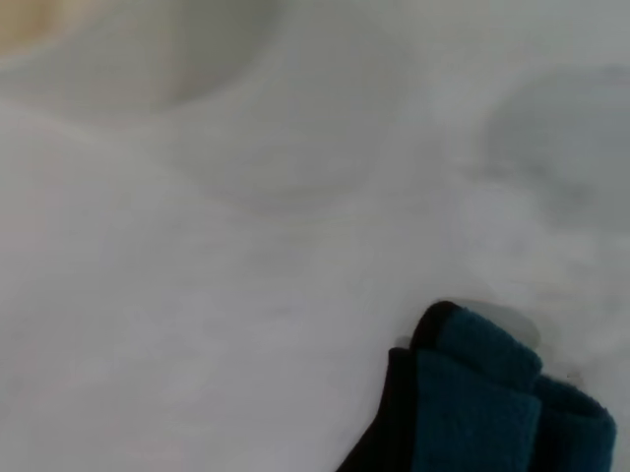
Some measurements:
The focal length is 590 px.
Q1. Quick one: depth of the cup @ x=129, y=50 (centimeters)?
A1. 21.4

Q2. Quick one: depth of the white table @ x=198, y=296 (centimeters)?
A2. 21.9

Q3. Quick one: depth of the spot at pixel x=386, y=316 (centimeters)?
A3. 21.2

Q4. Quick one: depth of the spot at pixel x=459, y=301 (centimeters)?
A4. 20.9

